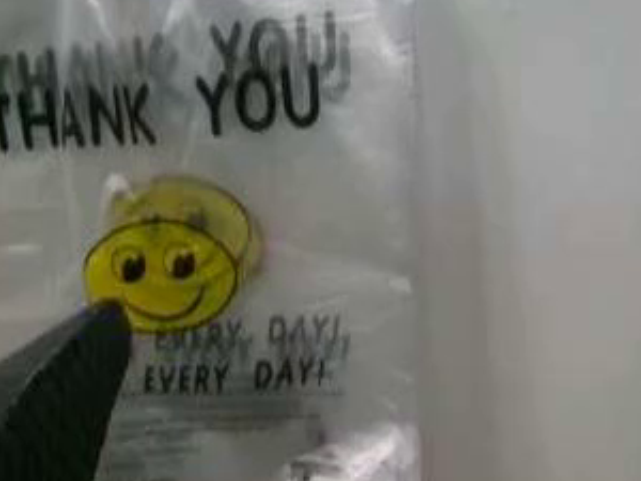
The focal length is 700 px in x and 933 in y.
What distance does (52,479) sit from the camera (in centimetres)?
9.4

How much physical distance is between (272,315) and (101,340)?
36.1 cm

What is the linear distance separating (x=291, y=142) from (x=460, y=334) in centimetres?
17.3

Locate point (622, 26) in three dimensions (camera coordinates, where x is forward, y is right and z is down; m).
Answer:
(0.465, 0.202, -0.106)

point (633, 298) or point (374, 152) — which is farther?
point (633, 298)

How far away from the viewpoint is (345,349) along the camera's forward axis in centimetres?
46.5

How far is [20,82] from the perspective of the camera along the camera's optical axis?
1.560ft

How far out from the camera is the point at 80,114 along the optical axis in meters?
0.471

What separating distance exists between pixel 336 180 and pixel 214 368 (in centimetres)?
13.1

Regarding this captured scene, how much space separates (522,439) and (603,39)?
0.752ft

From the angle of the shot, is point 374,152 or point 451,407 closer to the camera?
point 374,152

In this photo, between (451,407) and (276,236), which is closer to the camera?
(276,236)

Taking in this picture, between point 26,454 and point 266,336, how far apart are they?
1.269 ft

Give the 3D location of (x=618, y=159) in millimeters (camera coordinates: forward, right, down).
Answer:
(484, 209, -42)

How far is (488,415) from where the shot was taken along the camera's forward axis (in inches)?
20.90

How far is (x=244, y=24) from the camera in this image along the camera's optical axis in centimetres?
44.2

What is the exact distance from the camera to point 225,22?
0.444 metres

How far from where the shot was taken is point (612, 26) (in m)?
0.466

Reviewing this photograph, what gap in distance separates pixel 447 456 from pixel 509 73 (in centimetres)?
22.4

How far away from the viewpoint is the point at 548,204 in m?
0.494

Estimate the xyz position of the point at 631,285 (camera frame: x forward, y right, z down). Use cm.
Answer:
(50.2, 22.9, 2.5)
